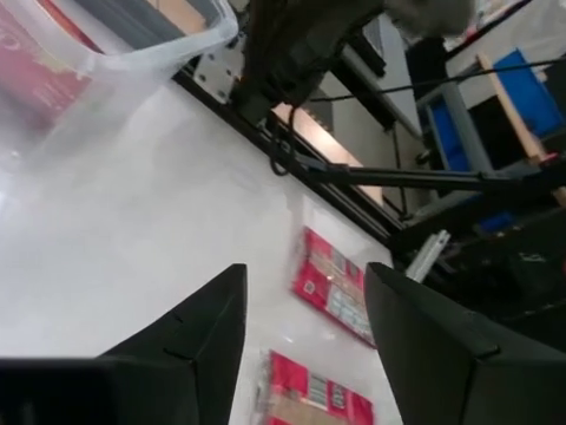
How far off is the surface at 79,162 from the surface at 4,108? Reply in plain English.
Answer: It's about 6.8 centimeters.
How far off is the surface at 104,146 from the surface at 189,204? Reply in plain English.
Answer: It's about 9.7 centimeters.
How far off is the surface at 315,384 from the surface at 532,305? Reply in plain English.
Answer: It's about 50.6 centimeters.
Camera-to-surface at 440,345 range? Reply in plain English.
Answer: 6.9 centimeters, roughly.
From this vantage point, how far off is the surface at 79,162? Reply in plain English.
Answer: About 32.4 centimeters.
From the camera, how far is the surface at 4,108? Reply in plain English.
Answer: That's 29.6 centimeters.
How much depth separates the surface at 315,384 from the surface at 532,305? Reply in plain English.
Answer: 29.6 centimeters, approximately.
